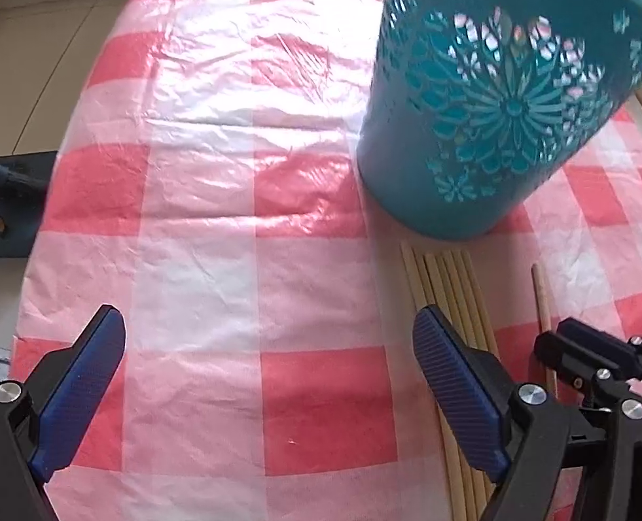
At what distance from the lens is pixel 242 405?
160mm

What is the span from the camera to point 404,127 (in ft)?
0.550

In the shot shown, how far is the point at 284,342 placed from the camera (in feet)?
0.580

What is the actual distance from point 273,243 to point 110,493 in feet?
0.459

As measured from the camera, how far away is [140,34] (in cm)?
24.0

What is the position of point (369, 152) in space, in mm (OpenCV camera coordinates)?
(26, -56, 207)

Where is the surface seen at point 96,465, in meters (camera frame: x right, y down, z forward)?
(-0.087, 0.089, 0.132)

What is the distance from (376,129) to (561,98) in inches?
3.80

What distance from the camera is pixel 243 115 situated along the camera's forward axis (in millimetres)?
227

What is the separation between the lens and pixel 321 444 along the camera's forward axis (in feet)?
0.525

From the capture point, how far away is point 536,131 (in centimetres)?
13.0

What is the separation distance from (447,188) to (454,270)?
5.1cm

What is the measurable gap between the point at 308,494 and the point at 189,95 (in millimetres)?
229

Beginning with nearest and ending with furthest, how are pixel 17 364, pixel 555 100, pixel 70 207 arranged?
pixel 555 100
pixel 17 364
pixel 70 207

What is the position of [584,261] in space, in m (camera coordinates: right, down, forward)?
(0.179, 0.007, 0.231)

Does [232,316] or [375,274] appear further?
[375,274]

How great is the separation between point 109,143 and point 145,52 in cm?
8.6

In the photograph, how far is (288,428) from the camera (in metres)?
0.160

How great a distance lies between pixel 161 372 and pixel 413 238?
0.142m

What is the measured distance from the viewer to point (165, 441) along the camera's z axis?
0.145 metres

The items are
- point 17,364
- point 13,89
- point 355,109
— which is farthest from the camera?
point 13,89

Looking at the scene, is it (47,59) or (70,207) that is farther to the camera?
(47,59)

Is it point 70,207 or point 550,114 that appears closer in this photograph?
point 550,114
